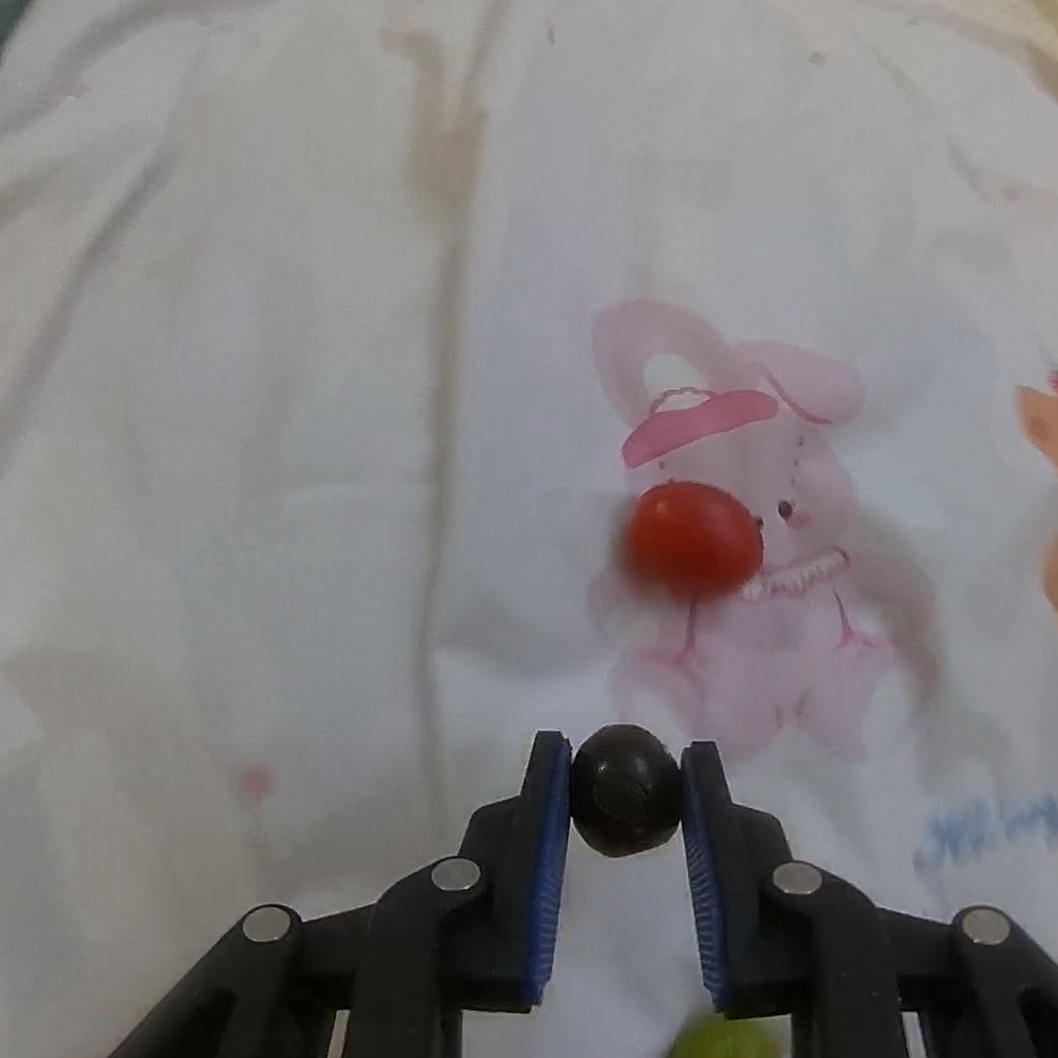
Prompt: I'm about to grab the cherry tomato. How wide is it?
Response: approximately 3.9 cm

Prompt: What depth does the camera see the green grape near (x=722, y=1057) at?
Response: approximately 13.8 cm

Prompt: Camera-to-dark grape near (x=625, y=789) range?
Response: approximately 11.2 cm

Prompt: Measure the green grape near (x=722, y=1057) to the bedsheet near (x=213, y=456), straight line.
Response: approximately 22.3 cm

